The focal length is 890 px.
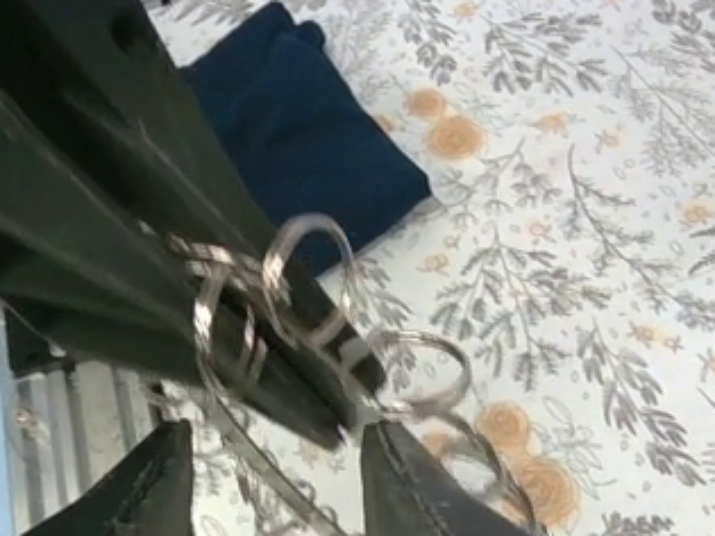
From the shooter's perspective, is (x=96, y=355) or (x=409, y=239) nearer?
(x=96, y=355)

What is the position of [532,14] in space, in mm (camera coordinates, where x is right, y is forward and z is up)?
(130, 697, 190)

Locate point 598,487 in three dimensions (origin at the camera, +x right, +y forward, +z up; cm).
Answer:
(12.5, 46.9, -11.5)

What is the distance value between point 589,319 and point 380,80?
249 mm

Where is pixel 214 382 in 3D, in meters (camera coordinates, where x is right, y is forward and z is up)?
(-0.027, 0.165, -0.022)

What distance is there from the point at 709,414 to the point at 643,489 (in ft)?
0.191

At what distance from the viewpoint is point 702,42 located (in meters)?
0.660

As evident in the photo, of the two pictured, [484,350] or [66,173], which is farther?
[484,350]

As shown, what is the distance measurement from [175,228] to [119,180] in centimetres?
1.5

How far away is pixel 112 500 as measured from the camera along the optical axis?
10.1 centimetres

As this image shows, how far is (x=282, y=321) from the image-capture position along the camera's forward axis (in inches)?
6.32

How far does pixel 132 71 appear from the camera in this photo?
0.513 feet

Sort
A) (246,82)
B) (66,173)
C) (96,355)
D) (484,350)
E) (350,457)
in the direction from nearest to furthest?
(66,173) < (96,355) < (350,457) < (484,350) < (246,82)

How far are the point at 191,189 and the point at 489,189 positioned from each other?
0.455m

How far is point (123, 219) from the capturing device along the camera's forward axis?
0.511ft

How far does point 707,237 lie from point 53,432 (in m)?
0.413

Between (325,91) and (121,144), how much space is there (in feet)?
1.485

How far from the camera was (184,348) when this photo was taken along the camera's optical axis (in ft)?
0.602

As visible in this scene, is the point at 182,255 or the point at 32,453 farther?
the point at 32,453

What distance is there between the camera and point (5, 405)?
532 mm

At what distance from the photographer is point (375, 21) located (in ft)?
2.334

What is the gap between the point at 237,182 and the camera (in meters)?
0.164

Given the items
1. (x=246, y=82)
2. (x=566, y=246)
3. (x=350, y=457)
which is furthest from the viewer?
(x=246, y=82)
